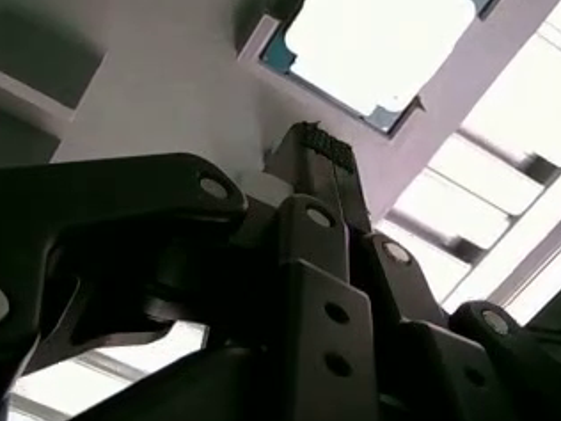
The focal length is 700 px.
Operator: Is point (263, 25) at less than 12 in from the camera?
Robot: yes
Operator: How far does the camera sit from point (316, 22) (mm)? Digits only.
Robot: 196
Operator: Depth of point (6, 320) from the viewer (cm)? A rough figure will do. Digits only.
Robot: 7
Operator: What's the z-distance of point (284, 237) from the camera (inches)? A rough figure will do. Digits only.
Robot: 4
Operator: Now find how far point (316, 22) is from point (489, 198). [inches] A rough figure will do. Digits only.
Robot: 4
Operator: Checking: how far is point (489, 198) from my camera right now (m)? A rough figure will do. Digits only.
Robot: 0.25
